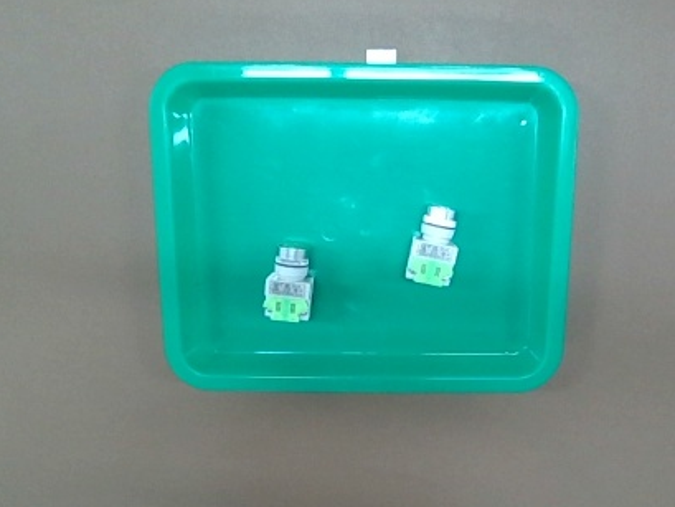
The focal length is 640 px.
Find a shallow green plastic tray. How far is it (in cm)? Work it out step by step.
Location: (325, 159)
Endpoints: (157, 227), (570, 227)
Size in pixels = 570 - 157 = 413 px
Real size ≈ 33.0 cm
Depth = focal length · real size / size in pixels = 640 · 33.0 / 413 = 51.1 cm
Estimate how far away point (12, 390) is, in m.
0.566
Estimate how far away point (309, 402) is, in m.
0.572
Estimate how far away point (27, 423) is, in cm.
57.3
